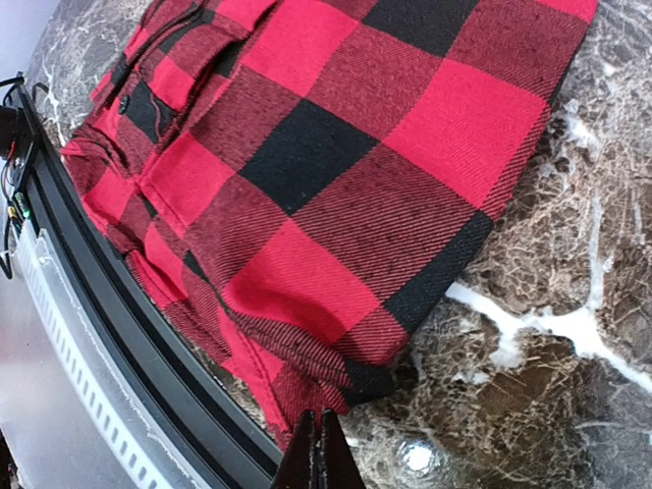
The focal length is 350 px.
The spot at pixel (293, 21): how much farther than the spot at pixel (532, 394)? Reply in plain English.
By about 31mm.
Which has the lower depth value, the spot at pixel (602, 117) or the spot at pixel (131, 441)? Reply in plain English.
The spot at pixel (602, 117).
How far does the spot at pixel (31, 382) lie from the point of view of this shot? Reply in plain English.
257mm or so.
